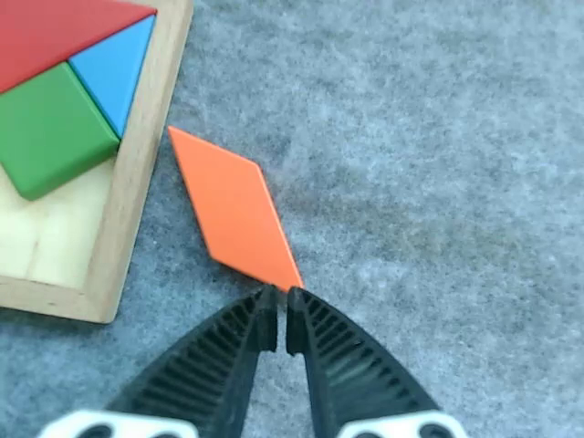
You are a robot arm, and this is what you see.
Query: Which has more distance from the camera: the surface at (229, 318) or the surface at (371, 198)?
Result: The surface at (371, 198).
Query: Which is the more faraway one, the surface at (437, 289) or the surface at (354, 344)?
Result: The surface at (437, 289).
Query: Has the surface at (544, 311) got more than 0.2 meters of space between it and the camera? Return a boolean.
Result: False
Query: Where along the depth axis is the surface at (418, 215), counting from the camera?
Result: Approx. 0.151 meters.
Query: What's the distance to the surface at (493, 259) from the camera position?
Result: Approx. 0.151 meters.
